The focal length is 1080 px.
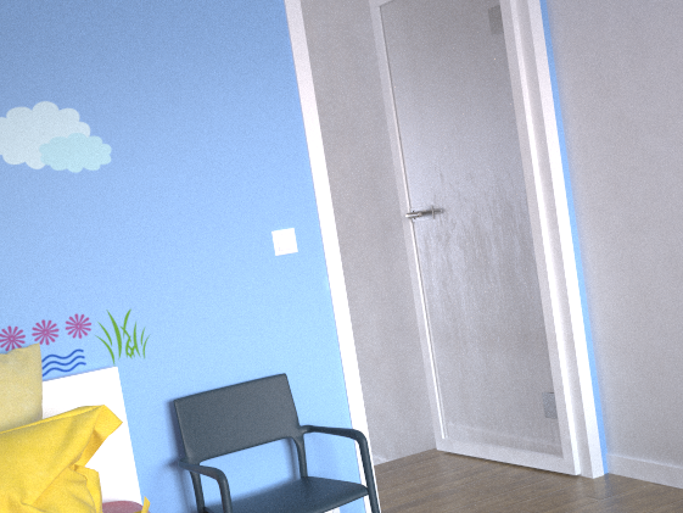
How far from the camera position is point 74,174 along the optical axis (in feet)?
10.6

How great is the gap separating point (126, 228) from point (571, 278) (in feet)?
5.59

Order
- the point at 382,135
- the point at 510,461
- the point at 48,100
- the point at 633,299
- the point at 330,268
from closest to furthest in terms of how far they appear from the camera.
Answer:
the point at 48,100 < the point at 330,268 < the point at 633,299 < the point at 510,461 < the point at 382,135

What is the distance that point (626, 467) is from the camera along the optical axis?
4012 millimetres

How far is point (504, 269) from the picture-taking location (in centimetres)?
432

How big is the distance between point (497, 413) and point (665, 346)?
0.96 meters

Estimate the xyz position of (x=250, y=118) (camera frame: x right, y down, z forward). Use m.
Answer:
(-0.29, -0.44, 3.50)

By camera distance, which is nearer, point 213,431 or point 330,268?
point 213,431

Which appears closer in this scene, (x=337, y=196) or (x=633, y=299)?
(x=633, y=299)

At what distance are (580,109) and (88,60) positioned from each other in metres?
1.77

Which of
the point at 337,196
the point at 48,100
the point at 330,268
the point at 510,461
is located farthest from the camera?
the point at 337,196

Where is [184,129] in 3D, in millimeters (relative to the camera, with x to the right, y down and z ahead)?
(-487, -391, 3396)

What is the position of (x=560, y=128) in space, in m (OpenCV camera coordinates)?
(0.82, -0.48, 4.06)

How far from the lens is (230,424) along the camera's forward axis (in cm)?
335

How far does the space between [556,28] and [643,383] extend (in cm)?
134

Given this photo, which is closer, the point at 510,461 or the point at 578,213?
the point at 578,213

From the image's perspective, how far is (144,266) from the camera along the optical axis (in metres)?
3.32

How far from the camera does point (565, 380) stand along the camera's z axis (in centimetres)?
411

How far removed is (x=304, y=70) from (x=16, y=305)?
1.19 metres

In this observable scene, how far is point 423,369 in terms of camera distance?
5283 mm

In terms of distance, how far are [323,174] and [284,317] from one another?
1.61 ft

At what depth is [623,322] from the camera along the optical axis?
392 centimetres

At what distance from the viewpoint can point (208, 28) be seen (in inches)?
136
